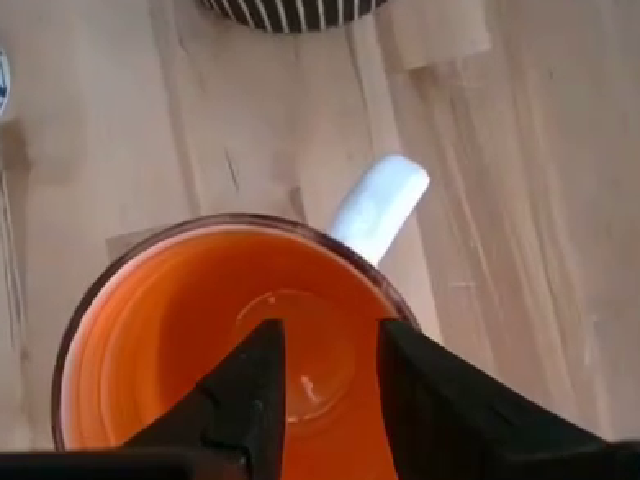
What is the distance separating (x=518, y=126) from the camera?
221mm

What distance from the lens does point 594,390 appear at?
21.0 centimetres

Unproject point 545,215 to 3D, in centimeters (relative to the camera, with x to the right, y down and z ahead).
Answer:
(8.9, -1.0, 21.7)

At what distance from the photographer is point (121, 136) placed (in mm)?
233

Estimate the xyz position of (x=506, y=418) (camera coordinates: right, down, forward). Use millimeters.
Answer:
(23, 22, 67)

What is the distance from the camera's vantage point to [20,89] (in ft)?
0.782

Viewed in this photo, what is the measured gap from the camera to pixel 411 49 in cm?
22.7

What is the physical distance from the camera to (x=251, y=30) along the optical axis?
0.763 ft

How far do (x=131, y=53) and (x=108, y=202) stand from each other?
0.225 ft

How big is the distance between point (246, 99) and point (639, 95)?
6.26 inches

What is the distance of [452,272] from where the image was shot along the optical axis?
0.715ft

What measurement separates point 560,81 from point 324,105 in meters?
0.096

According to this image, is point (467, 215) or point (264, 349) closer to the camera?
point (264, 349)

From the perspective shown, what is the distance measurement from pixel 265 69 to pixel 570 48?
4.93 inches

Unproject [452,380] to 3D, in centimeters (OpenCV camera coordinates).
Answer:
(1.9, 2.0, 7.7)

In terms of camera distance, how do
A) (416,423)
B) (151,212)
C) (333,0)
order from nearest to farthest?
(416,423)
(333,0)
(151,212)

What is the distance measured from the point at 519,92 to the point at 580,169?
0.129 ft

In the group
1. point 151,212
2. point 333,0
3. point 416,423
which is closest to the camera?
point 416,423

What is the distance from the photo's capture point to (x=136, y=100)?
234 mm

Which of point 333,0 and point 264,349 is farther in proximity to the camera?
point 333,0

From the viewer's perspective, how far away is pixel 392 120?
0.738 feet

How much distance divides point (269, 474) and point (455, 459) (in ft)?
0.081

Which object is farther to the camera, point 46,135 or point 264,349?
point 46,135
